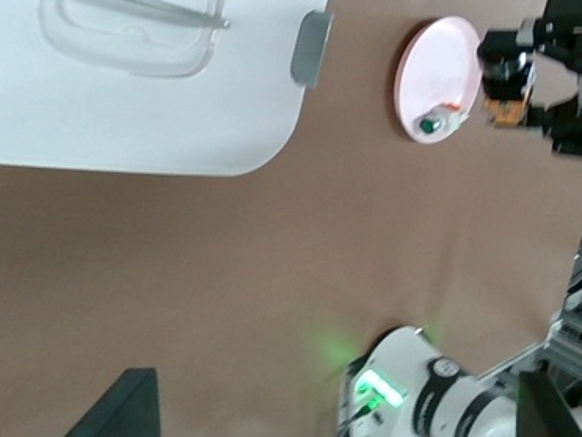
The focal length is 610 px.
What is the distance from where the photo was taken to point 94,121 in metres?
0.428

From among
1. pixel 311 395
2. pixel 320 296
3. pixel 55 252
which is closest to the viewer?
pixel 55 252

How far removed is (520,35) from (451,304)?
779mm

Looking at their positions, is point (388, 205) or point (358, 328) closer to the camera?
point (388, 205)

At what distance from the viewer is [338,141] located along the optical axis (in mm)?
792

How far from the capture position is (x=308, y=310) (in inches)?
34.63

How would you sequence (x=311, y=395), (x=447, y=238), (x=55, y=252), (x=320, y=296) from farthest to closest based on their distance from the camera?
(x=447, y=238) > (x=311, y=395) > (x=320, y=296) > (x=55, y=252)

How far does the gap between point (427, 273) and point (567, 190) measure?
0.470 meters

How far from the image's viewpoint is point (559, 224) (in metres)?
1.308

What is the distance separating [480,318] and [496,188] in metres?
0.296

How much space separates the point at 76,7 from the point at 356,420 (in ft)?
2.689

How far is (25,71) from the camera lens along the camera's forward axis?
0.390 m

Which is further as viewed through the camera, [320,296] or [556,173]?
[556,173]

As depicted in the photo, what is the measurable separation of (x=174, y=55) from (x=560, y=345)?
1.458 metres

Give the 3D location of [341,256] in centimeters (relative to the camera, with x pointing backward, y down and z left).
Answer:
(-88.0, 5.4, -7.4)

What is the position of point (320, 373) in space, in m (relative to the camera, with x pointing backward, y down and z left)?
(-0.952, 0.237, -0.048)

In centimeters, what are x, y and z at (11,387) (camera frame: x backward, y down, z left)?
(-64.6, 16.4, 26.9)

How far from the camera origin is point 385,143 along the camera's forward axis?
851 millimetres

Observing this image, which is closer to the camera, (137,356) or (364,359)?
(137,356)

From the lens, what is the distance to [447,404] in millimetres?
905

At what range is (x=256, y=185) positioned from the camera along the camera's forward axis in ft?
2.416

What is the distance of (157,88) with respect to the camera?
1.463 feet

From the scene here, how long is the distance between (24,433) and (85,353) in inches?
3.73
